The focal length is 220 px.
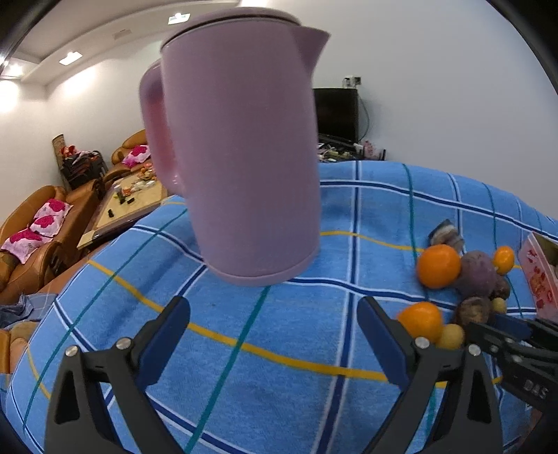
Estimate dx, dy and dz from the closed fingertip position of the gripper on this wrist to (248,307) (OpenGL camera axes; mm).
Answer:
(-21, -25, -50)

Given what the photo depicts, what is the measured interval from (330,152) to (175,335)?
1.683 meters

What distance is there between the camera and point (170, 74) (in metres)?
0.104

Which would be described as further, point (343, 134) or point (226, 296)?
point (343, 134)

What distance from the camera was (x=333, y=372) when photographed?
0.396 feet

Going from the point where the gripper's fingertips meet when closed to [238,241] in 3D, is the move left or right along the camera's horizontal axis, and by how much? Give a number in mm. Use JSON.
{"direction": "left", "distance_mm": 29}

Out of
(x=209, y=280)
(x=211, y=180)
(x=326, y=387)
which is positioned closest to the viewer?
(x=326, y=387)

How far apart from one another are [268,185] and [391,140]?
5.228ft

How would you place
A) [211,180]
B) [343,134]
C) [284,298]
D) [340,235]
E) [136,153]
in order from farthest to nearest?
[136,153]
[343,134]
[340,235]
[284,298]
[211,180]

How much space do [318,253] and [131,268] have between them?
0.208 metres

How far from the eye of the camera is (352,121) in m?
1.373

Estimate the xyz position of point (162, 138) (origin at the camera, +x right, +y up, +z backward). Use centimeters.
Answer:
(-11.4, 10.3, -18.2)

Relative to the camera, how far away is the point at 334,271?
0.203 meters

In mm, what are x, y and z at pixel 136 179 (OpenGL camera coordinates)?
(-1279, 559, -1660)

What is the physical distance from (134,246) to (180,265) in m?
0.067

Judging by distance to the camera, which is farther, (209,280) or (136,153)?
(136,153)

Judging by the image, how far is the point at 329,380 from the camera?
117 mm

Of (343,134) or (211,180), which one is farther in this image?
(343,134)

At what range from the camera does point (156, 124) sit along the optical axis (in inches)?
6.82

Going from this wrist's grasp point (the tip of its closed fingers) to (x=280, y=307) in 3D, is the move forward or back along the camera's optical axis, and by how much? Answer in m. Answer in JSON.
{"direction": "forward", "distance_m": 0.047}

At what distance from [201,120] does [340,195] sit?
204mm

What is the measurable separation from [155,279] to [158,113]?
0.566 ft

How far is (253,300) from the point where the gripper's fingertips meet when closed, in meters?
0.063

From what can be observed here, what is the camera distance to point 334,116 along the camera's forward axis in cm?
150.9

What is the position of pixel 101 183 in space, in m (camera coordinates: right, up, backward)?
(-2.520, 0.816, -2.307)

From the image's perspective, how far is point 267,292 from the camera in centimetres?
19.5

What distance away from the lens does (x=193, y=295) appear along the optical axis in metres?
0.193
